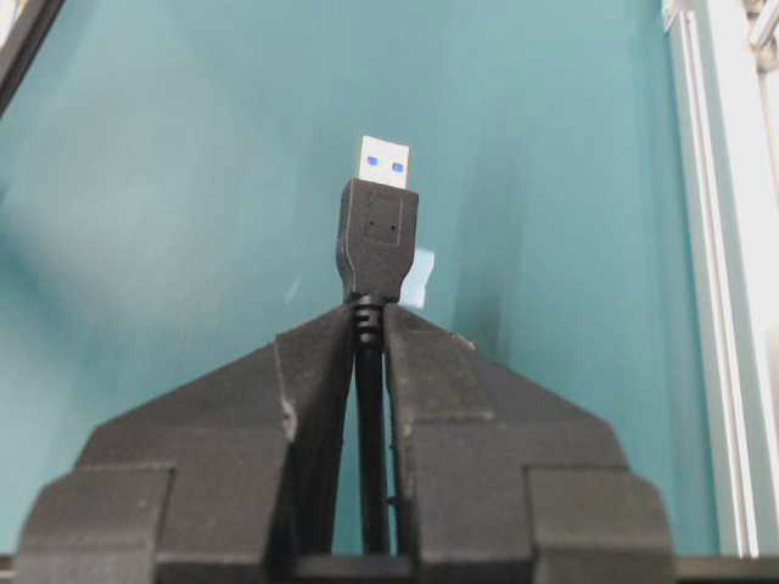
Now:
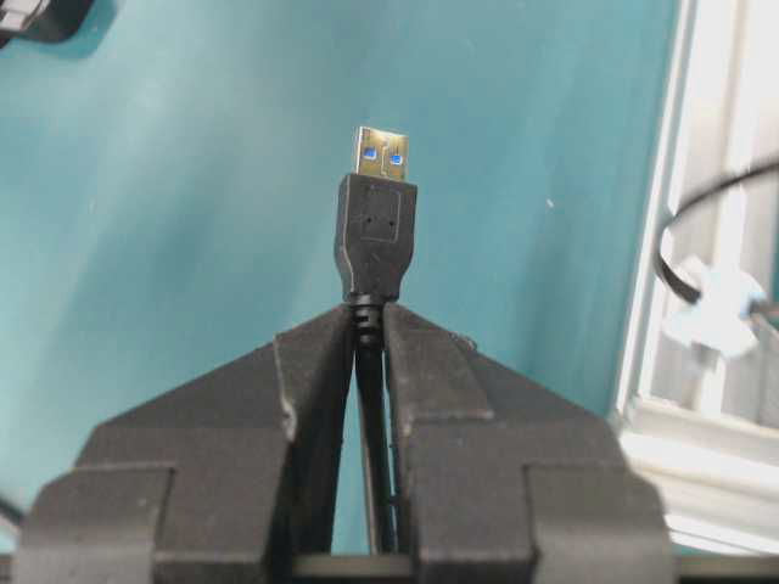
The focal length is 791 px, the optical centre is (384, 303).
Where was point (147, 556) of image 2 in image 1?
on the gripper
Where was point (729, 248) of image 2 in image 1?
out of view
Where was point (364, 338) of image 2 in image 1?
moved
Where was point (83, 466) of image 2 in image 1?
on the gripper
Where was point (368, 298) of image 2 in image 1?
moved
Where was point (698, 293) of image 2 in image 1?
out of view
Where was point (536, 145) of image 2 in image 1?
out of view
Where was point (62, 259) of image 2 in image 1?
out of view
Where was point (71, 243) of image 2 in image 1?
out of view
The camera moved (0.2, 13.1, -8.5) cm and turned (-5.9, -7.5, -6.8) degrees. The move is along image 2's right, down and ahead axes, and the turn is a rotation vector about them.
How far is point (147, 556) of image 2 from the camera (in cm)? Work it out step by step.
Match in image 1: it moves with the camera, so can't triangulate
Estimated depth ≈ 6.3 cm
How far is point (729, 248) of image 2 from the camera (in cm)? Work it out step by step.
Match in image 1: out of view, so can't triangulate
Estimated depth ≈ 21.1 cm
